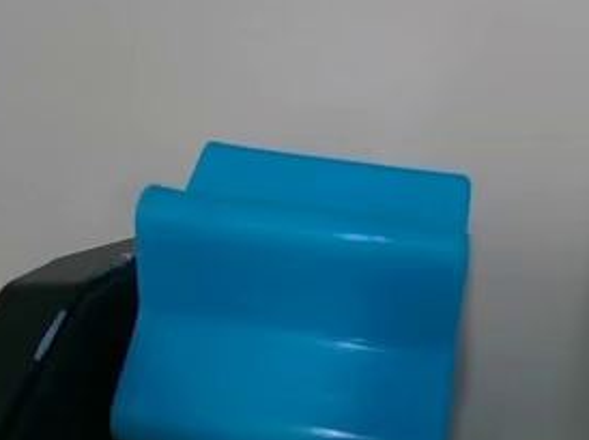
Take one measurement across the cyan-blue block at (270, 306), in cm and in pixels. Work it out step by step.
Physical size ≈ 3.0 cm
Endpoints: (139, 289), (461, 331)
Size in the image = √((461 − 139)² + (331 − 289)²) = 325 px
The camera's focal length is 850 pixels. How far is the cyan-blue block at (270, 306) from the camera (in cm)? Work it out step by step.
Depth = focal length × physical size / size in the image = 850 × 3.0 / 325 = 7.8 cm
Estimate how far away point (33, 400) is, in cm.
6.4
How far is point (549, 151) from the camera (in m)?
0.116
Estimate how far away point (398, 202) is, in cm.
8.2
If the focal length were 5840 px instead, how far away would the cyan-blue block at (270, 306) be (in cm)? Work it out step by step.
Depth = focal length × physical size / size in the image = 5840 × 3.0 / 325 = 53.9 cm
